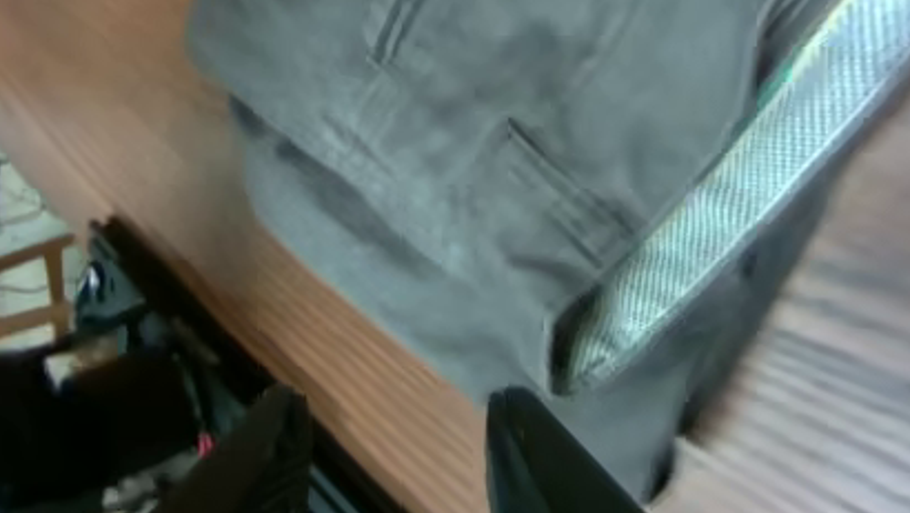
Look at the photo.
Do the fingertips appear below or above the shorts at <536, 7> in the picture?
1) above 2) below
2
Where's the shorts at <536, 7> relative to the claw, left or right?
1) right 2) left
1
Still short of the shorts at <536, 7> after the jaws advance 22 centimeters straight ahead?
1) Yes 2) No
2
